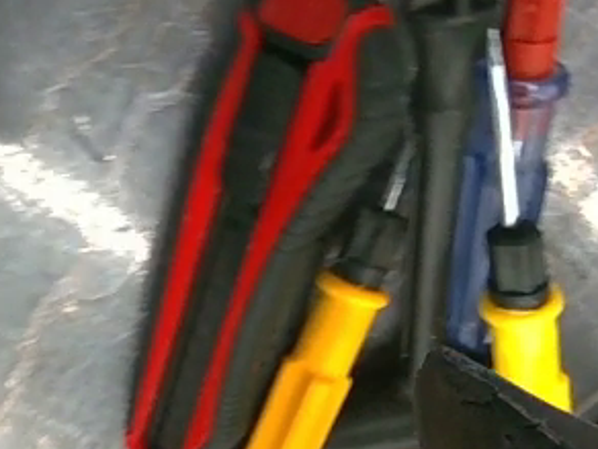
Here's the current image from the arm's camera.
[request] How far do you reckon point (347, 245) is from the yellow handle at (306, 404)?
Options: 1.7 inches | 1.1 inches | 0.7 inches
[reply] 1.7 inches
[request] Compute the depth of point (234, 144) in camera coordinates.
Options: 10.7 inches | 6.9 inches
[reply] 6.9 inches
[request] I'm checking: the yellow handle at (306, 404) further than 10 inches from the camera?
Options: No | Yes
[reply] No
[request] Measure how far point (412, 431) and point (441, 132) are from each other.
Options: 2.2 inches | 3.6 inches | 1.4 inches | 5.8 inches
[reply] 3.6 inches
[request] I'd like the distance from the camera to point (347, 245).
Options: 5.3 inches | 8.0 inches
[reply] 8.0 inches
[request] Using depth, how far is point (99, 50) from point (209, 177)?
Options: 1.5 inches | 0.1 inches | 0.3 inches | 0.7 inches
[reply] 1.5 inches
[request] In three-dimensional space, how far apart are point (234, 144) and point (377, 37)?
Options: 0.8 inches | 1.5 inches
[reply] 1.5 inches
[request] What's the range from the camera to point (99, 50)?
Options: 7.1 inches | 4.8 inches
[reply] 7.1 inches
